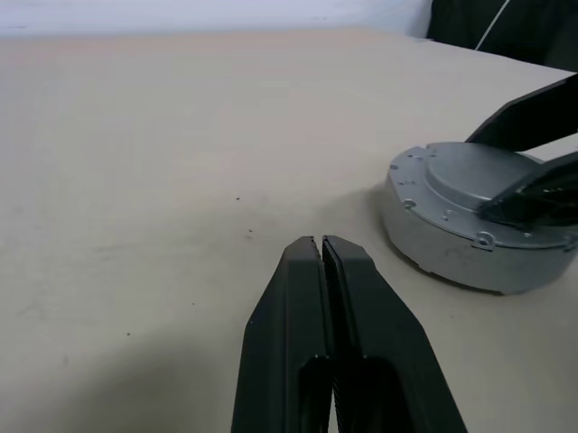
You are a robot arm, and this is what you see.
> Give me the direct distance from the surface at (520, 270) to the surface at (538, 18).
37.5 inches
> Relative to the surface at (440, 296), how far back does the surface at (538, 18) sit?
25.4 inches
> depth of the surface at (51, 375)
4.7 inches
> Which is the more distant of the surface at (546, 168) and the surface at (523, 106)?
The surface at (523, 106)
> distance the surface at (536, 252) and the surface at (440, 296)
1.7 inches
